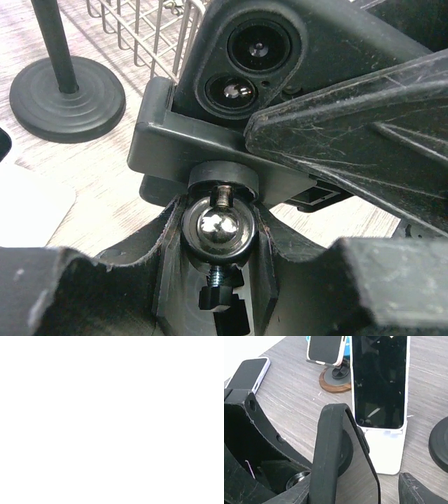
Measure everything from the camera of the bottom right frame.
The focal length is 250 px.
Measured along the approach axis, the fingertips are short of the white stand at (386, 451) by 6.3 in.
Laterally, the white stand at (386, 451) lies away from the gripper tips by 1.3 in to the right.
